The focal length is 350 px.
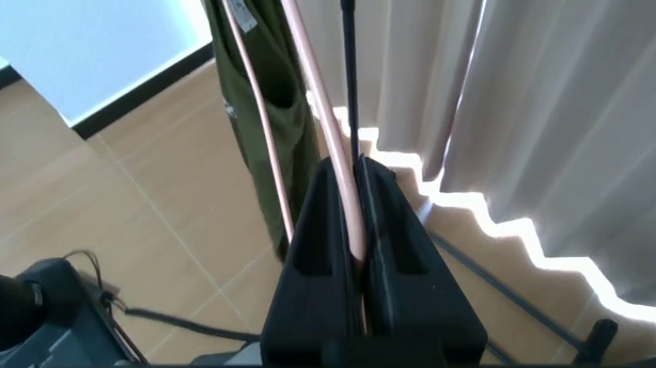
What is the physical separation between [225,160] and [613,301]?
1.28m

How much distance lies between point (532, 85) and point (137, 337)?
125.2 centimetres

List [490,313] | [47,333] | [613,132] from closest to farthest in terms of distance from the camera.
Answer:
1. [47,333]
2. [613,132]
3. [490,313]

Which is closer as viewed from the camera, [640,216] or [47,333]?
[47,333]

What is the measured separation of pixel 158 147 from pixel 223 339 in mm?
829

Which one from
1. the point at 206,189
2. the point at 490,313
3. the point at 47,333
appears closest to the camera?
the point at 47,333

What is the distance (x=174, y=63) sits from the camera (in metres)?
1.62

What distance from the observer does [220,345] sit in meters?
0.99

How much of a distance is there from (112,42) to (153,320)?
1.14m

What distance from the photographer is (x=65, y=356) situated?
0.40 m

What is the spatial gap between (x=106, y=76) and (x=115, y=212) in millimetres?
636

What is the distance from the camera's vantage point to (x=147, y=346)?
40.24 inches

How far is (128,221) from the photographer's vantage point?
125.8 cm

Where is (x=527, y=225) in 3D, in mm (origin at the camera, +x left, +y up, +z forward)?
(-595, -125, 1038)

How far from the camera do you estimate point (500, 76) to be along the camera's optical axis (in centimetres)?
73.3

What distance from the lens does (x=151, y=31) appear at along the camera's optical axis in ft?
4.97

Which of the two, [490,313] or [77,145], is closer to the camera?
[490,313]

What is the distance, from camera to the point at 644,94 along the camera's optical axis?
0.61m

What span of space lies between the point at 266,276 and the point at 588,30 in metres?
0.97

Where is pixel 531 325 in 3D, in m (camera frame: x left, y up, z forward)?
(-0.533, -0.373, 0.908)

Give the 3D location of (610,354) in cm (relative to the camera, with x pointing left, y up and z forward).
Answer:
(-70.0, -42.4, 85.9)

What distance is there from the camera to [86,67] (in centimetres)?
140.4

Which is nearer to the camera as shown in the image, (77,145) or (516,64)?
(516,64)
